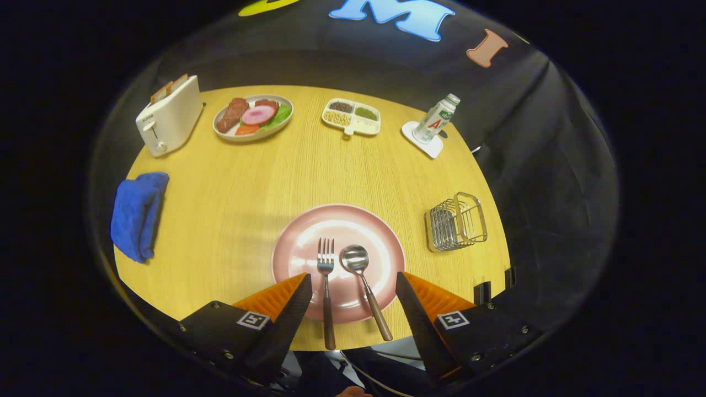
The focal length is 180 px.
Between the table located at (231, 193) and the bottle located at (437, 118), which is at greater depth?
Looking at the table located at (231, 193) and the bottle located at (437, 118), the one further back is the bottle.
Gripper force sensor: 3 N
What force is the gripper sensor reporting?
3 N
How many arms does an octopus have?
An octopus has eight arms.
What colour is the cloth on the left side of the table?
The cloth is blue.
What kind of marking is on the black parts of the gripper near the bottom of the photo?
Black-and-white square tags
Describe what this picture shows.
A fisheye view from above a gripper shows a wooden table set with a plate and cutlery, along with a toaster, a dish of food, a divided tray, a wire basket and a folded cloth.
